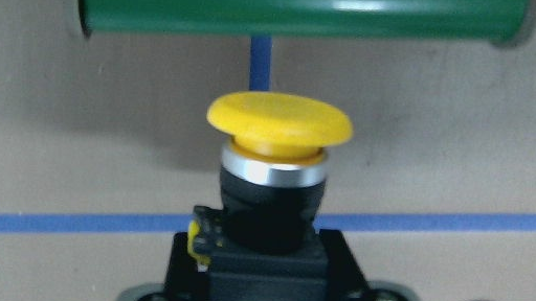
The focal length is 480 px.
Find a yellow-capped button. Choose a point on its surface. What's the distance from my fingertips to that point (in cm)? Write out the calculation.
Where the fingertips would meet: at (262, 256), depth ≈ 16.0 cm
Yellow-capped button: at (281, 126), depth ≈ 12.6 cm
Forward = object depth − fingertip depth = 12.6 − 16.0 = -3.4 cm
Right of the fingertips ≈ 0.2 cm
Down from the fingertips ≈ -4.6 cm
Total distance = √(forward² + right² + down²) = √((-3.4)² + 0.2² + (-4.6)²) = 5.7 cm
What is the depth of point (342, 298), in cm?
12.4
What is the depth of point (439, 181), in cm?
25.2
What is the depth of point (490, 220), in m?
0.259
